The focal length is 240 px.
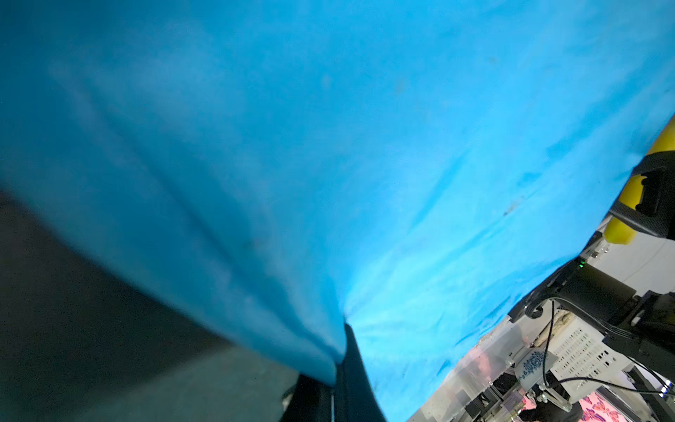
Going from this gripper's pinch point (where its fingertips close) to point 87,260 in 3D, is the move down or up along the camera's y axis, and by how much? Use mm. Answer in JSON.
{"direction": "up", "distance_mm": 38}

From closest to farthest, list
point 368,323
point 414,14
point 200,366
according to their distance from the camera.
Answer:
1. point 414,14
2. point 200,366
3. point 368,323

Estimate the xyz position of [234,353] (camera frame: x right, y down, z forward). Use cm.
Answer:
(-3.7, 5.1, 8.7)

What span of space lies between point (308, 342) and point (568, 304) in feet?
1.222

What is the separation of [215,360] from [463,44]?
0.116 m

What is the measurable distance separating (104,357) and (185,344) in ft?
0.063

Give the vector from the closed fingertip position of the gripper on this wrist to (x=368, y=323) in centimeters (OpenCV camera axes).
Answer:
(1.6, 0.2, 1.8)

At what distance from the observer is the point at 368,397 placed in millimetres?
60

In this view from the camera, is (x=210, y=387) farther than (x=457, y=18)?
Yes

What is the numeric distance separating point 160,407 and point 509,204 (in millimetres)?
144

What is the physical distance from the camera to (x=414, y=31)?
0.161 ft

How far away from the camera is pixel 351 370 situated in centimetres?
6.8

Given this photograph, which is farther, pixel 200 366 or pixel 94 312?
pixel 200 366

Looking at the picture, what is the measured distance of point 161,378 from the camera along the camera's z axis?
77 millimetres

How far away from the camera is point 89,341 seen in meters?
0.062

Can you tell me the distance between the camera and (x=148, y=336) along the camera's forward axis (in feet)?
0.227

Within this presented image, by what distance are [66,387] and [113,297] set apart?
0.094ft

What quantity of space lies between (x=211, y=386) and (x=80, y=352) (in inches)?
1.71

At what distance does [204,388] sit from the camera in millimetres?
88

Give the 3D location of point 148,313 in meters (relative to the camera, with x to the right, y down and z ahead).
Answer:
(-0.053, 0.029, 0.067)

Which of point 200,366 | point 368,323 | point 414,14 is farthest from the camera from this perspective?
point 368,323

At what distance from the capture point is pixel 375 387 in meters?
0.136

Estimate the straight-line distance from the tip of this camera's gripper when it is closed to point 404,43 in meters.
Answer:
0.095

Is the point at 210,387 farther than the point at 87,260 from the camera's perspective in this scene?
Yes

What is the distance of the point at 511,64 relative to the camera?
0.193 ft

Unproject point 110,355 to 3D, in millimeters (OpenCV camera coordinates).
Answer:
(-63, 39, 66)

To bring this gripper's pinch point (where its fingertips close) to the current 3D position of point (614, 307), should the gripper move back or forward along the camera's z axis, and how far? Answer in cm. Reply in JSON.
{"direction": "forward", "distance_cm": 18.3}
